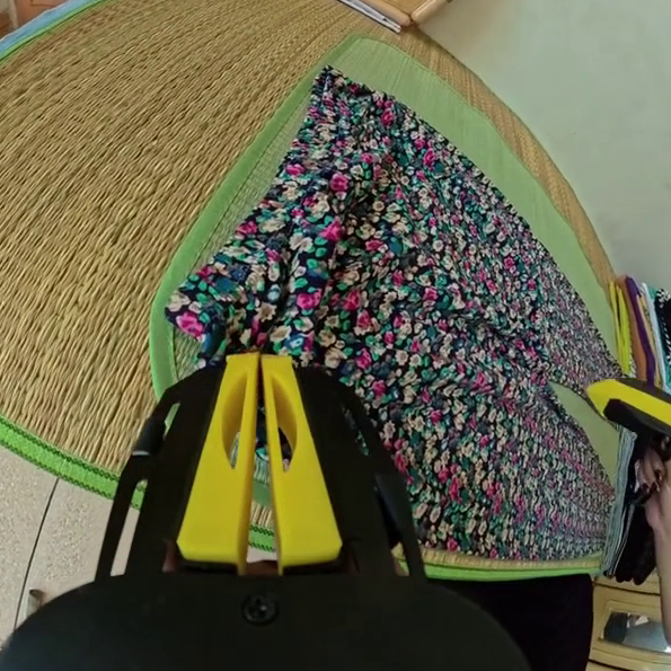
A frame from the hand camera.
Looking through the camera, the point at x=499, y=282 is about 428 millimeters away.
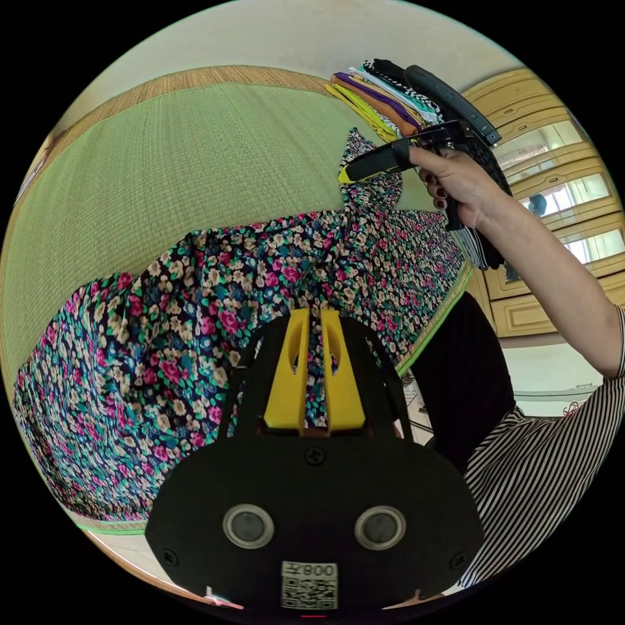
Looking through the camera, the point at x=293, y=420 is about 62 millimeters away.
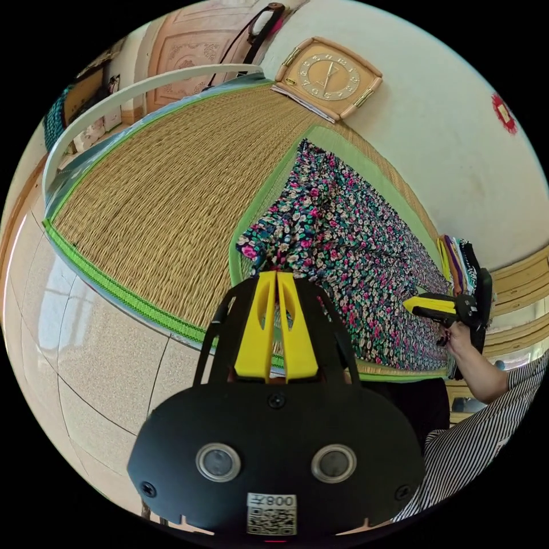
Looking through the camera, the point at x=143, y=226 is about 162 millimeters away.
